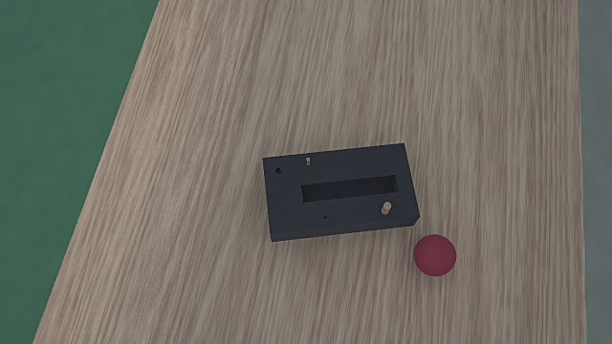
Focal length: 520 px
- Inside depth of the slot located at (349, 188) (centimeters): 2.3
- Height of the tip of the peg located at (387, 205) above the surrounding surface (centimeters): 2.2
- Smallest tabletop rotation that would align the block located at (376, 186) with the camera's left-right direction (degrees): 7
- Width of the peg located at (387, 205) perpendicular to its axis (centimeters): 1.0
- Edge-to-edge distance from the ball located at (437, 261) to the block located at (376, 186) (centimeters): 2.5
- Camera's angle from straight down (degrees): 23
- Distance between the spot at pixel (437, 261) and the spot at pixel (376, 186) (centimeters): 13.8
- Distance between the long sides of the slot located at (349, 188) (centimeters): 2.6
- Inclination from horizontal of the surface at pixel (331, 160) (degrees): 0
